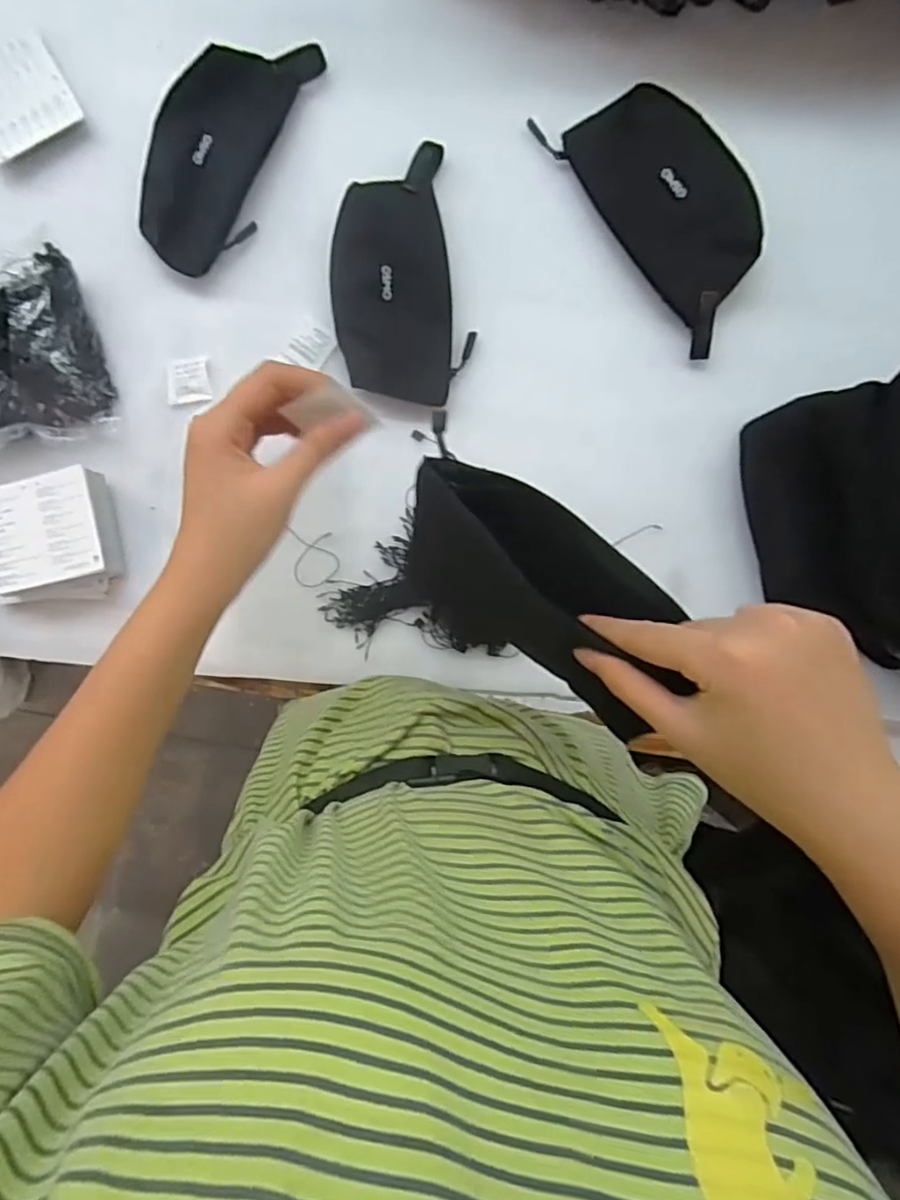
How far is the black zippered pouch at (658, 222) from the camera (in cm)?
53.3
